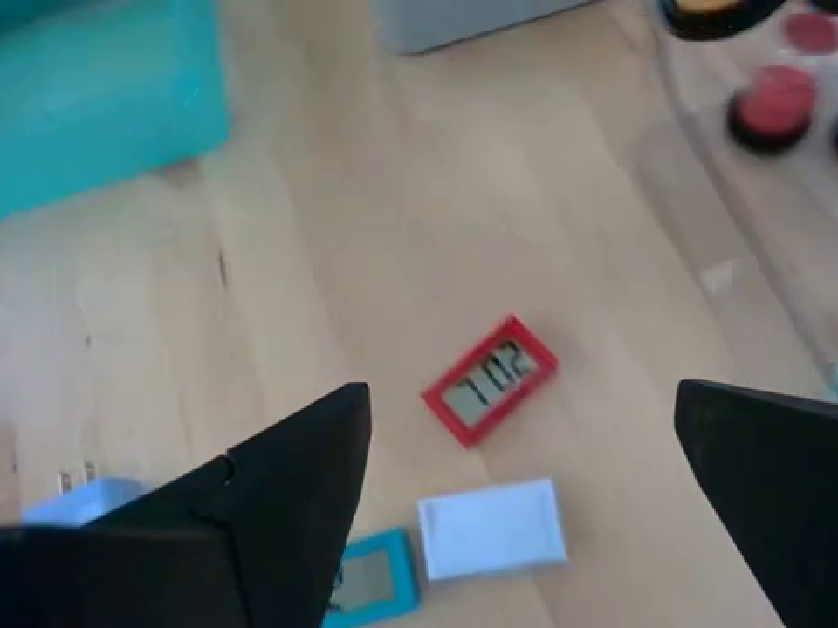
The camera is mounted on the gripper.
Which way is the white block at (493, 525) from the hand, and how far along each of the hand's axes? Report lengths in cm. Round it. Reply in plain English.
It needs 0 centimetres to the left, 12 centimetres down and 11 centimetres forward.
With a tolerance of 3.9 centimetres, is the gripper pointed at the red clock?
nope
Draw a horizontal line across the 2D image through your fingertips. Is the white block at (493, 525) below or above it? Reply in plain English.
The white block at (493, 525) appears below the fingertips in the 2D image.
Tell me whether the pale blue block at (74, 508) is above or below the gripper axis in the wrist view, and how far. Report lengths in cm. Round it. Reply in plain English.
Move 13 centimetres down.
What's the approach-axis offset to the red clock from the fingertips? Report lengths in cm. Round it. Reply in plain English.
I'd say 16 centimetres.
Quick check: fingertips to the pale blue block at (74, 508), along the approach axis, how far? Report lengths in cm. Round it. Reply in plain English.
I'd say 12 centimetres.
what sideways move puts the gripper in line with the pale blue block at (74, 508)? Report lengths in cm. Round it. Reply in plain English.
20 centimetres to the left, roughly.
